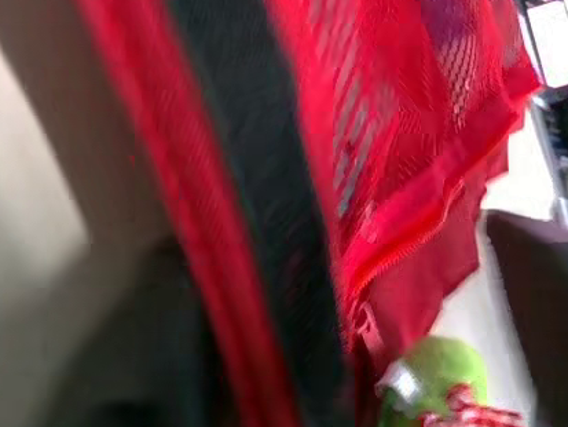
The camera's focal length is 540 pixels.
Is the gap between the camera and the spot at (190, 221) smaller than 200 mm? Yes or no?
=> yes
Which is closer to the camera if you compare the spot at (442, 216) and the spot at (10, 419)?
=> the spot at (10, 419)
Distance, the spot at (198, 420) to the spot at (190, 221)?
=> roughly 27 mm
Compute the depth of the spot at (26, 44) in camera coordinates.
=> roughly 86 mm
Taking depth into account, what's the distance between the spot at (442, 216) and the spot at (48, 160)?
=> roughly 119 mm
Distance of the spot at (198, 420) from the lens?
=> roughly 73 mm
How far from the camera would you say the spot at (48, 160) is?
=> roughly 84 mm
